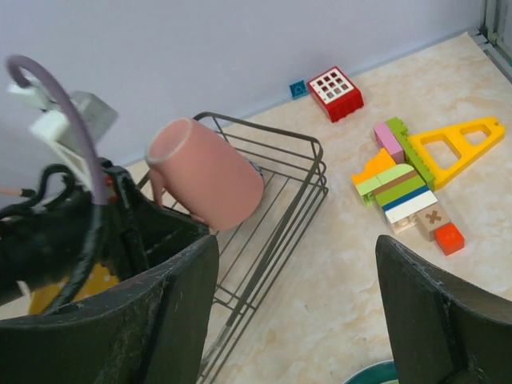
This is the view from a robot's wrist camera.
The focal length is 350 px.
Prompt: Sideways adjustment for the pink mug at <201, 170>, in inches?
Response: 3.6 in to the left

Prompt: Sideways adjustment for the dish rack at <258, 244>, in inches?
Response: 2.7 in to the left

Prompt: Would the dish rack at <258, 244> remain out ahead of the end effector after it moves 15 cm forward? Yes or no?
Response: yes

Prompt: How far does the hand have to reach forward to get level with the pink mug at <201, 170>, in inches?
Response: 5.6 in

